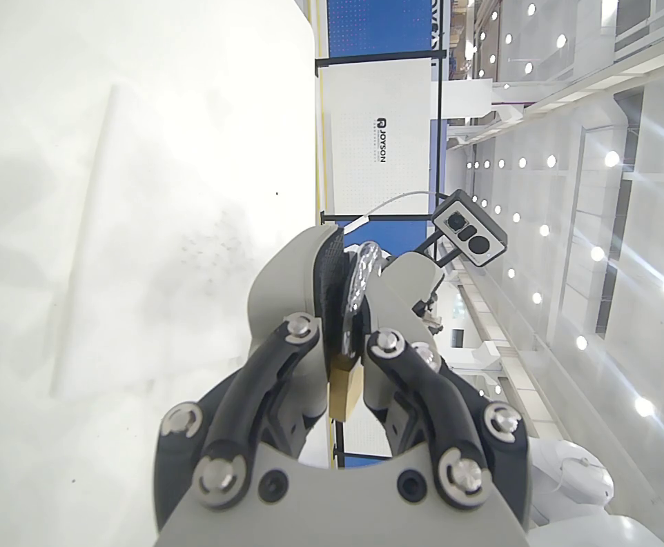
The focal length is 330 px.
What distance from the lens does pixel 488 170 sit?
9442 millimetres

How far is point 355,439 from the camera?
4328 mm

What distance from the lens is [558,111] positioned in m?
7.305

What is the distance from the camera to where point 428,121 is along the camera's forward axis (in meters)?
2.780

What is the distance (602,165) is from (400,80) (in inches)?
254.88

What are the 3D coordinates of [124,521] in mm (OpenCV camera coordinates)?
(-159, 189, 254)

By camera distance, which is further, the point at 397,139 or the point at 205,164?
the point at 397,139

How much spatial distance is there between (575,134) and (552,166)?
2.840 feet

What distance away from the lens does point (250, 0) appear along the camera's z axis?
14.65 inches

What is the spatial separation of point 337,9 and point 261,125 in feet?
9.750

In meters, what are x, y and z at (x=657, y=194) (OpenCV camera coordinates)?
(6.164, -1.474, 5.567)

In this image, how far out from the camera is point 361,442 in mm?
4313

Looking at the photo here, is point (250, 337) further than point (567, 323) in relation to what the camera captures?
No

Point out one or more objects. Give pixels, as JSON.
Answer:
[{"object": "padlock", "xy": [344, 392]}]

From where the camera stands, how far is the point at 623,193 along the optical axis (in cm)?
623.9

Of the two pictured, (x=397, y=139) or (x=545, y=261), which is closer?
(x=397, y=139)

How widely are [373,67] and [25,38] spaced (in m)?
3.086

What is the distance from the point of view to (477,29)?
8.391 meters
